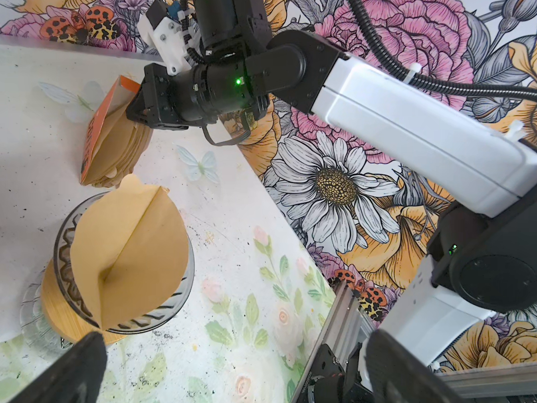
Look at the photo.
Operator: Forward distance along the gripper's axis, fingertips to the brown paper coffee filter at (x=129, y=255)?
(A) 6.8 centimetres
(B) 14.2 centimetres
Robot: (B) 14.2 centimetres
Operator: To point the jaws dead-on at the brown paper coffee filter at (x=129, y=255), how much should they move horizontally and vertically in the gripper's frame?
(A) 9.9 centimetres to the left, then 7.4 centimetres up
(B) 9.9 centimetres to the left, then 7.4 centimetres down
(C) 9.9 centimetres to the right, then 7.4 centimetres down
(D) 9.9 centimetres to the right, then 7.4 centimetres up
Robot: (B) 9.9 centimetres to the left, then 7.4 centimetres down
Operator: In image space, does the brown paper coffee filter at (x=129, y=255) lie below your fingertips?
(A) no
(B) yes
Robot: (A) no
